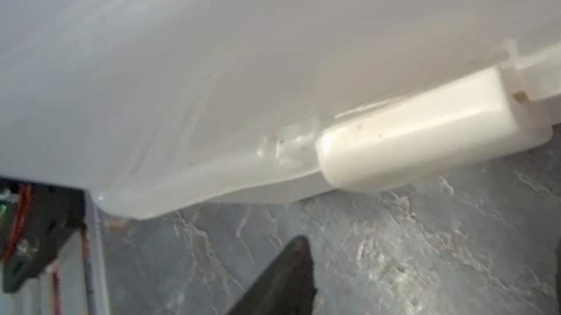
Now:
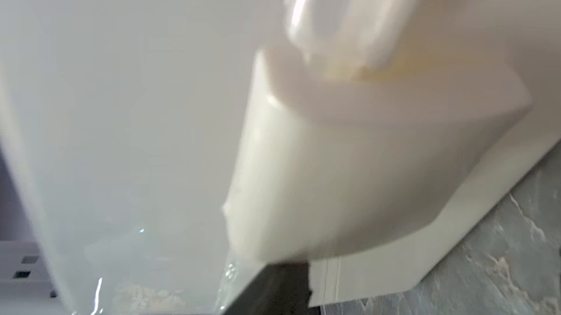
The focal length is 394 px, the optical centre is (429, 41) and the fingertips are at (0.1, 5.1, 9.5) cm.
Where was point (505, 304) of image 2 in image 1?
[397, 229]
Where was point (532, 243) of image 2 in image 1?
[440, 193]
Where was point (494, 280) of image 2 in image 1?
[391, 210]
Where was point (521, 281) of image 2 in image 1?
[419, 216]
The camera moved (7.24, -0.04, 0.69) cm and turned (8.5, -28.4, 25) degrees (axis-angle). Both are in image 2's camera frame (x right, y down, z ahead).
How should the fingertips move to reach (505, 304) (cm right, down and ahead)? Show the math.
Same point in image 1: (397, 229)
Lens distortion: small
Corrected for the turn = (397, 229) rotated by (-8.5, 28.4, -25) degrees = (729, 289)
Disparity in x = 729 − 505 = 224 px
Pixels from centre = 729 − 429 = 300 px
Depth = (focal length × move right − pixels from centre × move ahead) ÷ disparity = (394 × 7.24 − 300 × 0.69) ÷ 224 = (2852.56 − 207) ÷ 224 = 2645.56 ÷ 224 = 11.8 cm
Right of the camera ≈ 2.3 cm
Down from the camera ≈ 7.4 cm
Offset = (right, down, depth) − fingertips = (2.3, 7.4, 11.8) − (0.1, 5.1, 9.5) = (2.2, 2.3, 2.3) cm
If I closed now, would that point be between the fingertips? no
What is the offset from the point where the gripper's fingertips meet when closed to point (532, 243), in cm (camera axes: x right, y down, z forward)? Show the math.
Same point in image 1: (440, 193)
Lens distortion: small
Corrected for the turn = (440, 193) rotated by (-8.5, 28.4, -25) degrees = (765, 230)
Disparity in x = 765 − 532 = 233 px
Pixels from centre = 765 − 429 = 336 px
Depth = (focal length × move right − pixels from centre × move ahead) ÷ disparity = (394 × 7.24 − 336 × 0.69) ÷ 233 = (2852.56 − 231.84) ÷ 233 = 2620.72 ÷ 233 = 11.2 cm
Right of the camera ≈ 2.9 cm
Down from the camera ≈ 5.4 cm
Offset = (right, down, depth) − fingertips = (2.9, 5.4, 11.2) − (0.1, 5.1, 9.5) = (2.8, 0.3, 1.7) cm
If I closed now, would that point be between the fingertips? maybe
